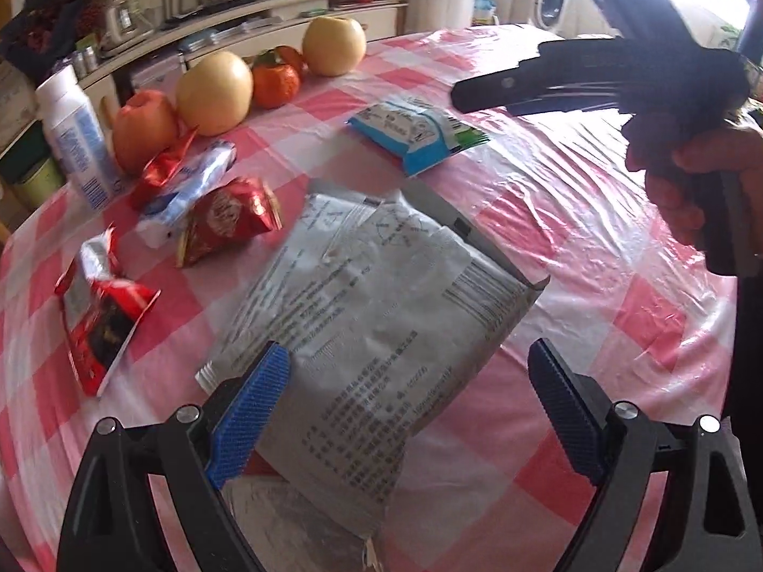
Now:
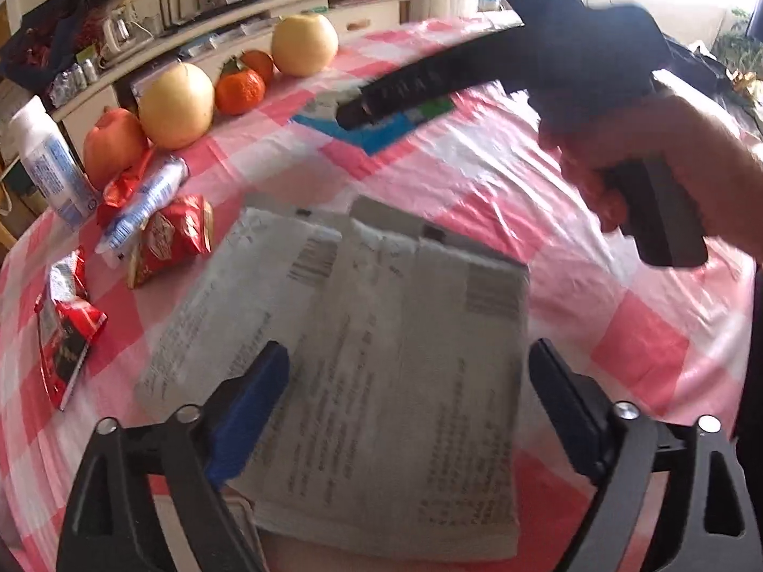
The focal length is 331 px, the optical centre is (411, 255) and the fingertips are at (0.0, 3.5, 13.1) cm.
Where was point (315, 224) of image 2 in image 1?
[389, 208]
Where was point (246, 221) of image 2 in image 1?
[318, 205]
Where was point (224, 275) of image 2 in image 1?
[303, 254]
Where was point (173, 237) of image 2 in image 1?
[240, 215]
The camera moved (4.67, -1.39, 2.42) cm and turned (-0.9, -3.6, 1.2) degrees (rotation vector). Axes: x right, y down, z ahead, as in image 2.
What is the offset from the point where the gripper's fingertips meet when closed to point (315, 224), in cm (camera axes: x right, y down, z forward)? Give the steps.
Same point in image 1: (389, 208)
Lens distortion: small
Without the rotation = (389, 208) rotated by (0.9, 3.6, -1.2) degrees = (409, 203)
Disparity in x = 409 - 315 = 94 px
Pixels from centre = 409 - 411 = -2 px
Depth = (focal length * move right - pixels from centre * move ahead) / disparity = (331 * 4.67 - (-2) * 2.42) / 94 = (1545.77 - (-4.84)) / 94 = 1550.61 / 94 = 16.5 cm
Right of the camera ~ -5.0 cm
Down from the camera ~ -1.6 cm
From the fingertips = (right, down, depth) - fingertips = (-5.0, -1.6, 16.5) - (0.0, 3.5, 13.1) = (-5.0, -5.1, 3.4) cm
If I closed now, would that point be between the fingertips? no
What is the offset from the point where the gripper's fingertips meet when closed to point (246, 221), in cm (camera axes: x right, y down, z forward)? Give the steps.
Same point in image 1: (318, 205)
Lens distortion: too large to triangulate
Depth ~ 16.1 cm
Right of the camera ~ -8.9 cm
Down from the camera ~ -1.8 cm
From the fingertips = (right, down, depth) - fingertips = (-8.9, -1.8, 16.1) - (0.0, 3.5, 13.1) = (-8.9, -5.3, 3.0) cm
If I closed now, would that point be between the fingertips? no
